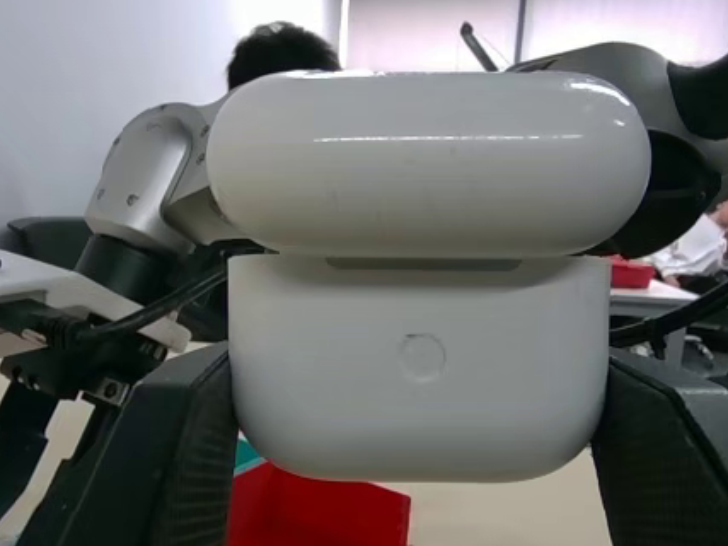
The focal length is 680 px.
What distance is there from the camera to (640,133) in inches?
3.06

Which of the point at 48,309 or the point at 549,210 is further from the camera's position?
the point at 48,309

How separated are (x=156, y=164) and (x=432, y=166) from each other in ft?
0.803

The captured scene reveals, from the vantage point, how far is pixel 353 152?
7.5 centimetres

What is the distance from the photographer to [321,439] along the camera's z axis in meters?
0.086

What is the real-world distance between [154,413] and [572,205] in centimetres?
5.1

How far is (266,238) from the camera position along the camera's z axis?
81 millimetres

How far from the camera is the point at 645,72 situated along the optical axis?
0.285 m

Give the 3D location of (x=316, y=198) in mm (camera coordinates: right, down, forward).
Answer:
(-5, -8, 76)

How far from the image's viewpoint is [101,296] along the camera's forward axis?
0.261 meters

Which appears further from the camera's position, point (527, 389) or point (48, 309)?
point (48, 309)

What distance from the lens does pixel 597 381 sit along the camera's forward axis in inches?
3.37

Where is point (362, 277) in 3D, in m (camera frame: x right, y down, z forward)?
(0.000, 0.001, 0.086)

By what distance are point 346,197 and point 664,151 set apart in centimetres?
24.3

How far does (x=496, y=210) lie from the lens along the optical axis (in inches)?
2.96

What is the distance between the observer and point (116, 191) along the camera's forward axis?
292 millimetres

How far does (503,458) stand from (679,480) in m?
0.022

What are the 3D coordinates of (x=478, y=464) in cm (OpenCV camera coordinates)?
(1.5, 2.5, 8.5)

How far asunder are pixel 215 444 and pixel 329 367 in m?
0.017

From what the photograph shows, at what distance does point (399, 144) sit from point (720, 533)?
50mm

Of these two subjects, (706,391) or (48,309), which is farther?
(48,309)
